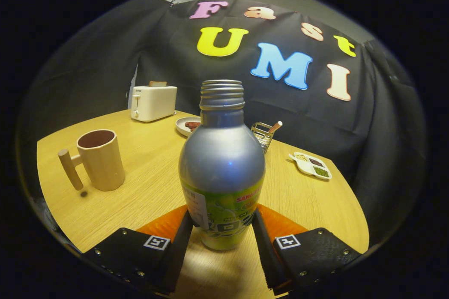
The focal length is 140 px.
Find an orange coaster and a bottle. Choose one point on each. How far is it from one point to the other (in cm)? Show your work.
Orange coaster: at (169, 224), depth: about 9.6 cm
Bottle: at (222, 162), depth: about 7.7 cm
Difference across the image: about 7.7 cm
Depth difference = 9.6 - 7.7 = 1.9 cm
Distance = sqrt(difference across the image^2 + depth difference^2) = sqrt(7.7^2 + 1.9^2) = 7.9 cm
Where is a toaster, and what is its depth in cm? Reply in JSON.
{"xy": [153, 102], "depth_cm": 52.1}
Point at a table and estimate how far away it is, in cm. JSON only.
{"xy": [152, 179], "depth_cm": 25.4}
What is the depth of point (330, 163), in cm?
49.5
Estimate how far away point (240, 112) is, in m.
0.086
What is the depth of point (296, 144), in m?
0.717
